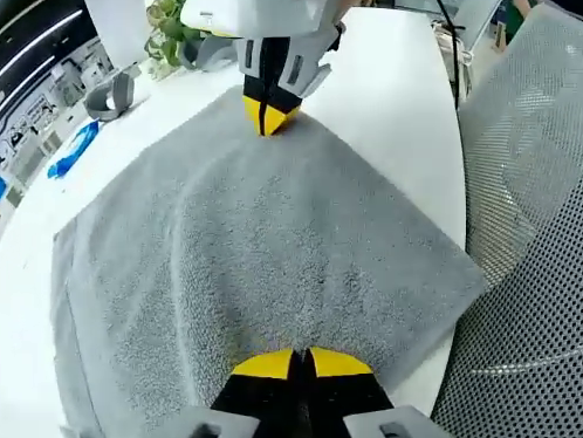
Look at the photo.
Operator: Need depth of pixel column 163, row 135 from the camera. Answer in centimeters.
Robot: 30.8 cm.
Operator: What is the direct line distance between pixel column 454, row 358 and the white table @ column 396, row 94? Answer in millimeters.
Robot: 288 mm.
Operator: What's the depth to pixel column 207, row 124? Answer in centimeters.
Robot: 28.4 cm.
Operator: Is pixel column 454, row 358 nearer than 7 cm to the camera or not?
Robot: No.
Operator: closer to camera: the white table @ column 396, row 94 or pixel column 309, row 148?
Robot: Pixel column 309, row 148.
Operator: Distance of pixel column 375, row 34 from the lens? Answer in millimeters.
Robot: 489 mm.
